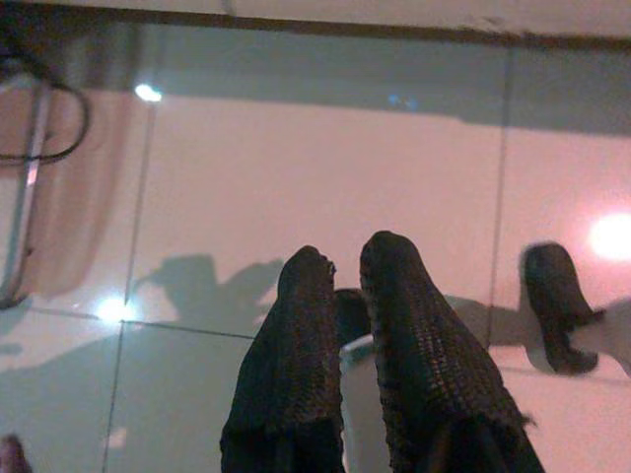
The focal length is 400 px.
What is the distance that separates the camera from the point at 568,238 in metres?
0.587

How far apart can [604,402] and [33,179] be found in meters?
0.925

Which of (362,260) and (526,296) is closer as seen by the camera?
(362,260)

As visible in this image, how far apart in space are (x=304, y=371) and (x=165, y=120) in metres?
0.651

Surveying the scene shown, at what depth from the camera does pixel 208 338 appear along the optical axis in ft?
2.049

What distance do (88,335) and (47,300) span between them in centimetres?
8.4

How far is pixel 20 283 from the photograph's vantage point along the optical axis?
630 millimetres

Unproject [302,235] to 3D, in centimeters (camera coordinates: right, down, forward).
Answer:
(-2.4, -0.2, 60.4)

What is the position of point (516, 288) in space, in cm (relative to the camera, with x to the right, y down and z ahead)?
(29.4, 7.7, 59.4)

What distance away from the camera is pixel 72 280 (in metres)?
0.630

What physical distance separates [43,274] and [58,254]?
39mm

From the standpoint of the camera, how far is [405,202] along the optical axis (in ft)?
1.975

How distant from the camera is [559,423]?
0.588m

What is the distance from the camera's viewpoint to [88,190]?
638 millimetres

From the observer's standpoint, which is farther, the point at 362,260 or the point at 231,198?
the point at 231,198

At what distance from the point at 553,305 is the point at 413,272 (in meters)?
0.575

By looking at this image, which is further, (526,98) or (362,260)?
(526,98)

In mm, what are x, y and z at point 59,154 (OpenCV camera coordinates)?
(-405, -129, 626)

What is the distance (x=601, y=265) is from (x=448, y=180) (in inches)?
9.92

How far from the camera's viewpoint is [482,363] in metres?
0.067

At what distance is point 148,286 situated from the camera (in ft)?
2.068
